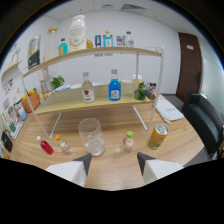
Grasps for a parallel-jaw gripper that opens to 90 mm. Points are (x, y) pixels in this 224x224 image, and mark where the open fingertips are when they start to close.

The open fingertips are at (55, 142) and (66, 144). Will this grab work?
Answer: Yes

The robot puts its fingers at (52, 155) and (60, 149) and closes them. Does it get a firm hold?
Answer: No

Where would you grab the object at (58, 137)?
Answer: [[57, 145], [65, 139]]

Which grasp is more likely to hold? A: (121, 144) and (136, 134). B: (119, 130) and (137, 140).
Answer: A

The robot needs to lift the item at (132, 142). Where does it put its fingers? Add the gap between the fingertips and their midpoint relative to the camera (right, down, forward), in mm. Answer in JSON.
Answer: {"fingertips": [[120, 140], [137, 139]], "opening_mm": 56, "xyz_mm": [53, 87, 260]}

